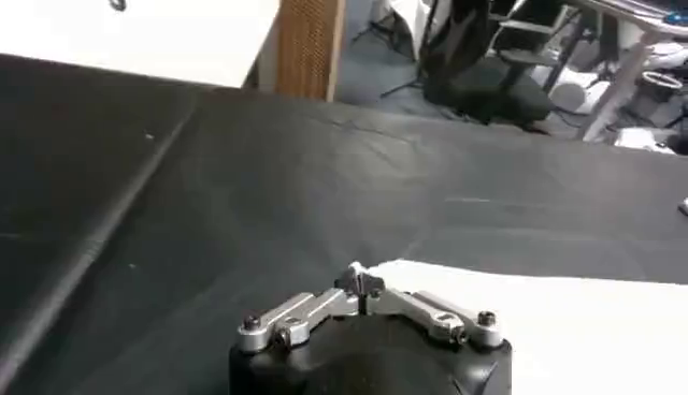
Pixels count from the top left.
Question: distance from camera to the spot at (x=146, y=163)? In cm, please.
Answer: 28.4 centimetres.

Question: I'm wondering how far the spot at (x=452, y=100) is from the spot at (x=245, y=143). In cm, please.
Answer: 127.4 centimetres.

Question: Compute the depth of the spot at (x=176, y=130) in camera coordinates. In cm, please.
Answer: 32.3 centimetres.

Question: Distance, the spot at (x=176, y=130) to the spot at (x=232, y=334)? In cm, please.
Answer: 20.9 centimetres.

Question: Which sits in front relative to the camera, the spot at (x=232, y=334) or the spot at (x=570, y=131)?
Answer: The spot at (x=232, y=334).

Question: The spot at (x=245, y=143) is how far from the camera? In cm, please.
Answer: 32.7 centimetres.

